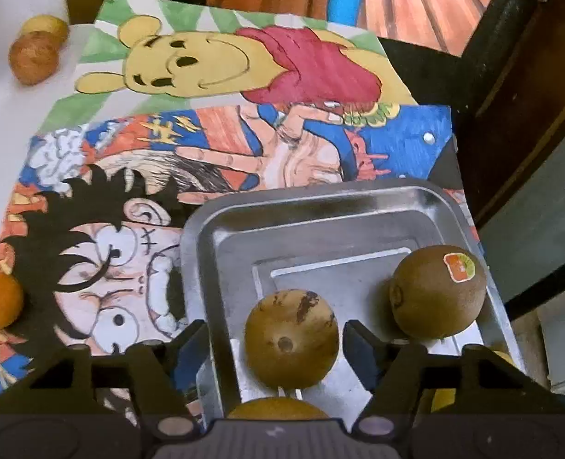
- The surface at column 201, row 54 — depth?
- Depth: 33.5 centimetres.
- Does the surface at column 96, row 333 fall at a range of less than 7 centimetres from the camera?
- No
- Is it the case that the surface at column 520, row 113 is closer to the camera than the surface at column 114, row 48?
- No
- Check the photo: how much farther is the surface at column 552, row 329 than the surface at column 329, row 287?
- Depth difference is 62.0 centimetres.
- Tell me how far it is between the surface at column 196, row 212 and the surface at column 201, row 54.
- Roughly 22.3 centimetres in a straight line.
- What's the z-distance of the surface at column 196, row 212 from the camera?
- The surface at column 196, row 212 sits about 21.2 centimetres away.
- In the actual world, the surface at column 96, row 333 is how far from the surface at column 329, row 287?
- Roughly 14.4 centimetres.
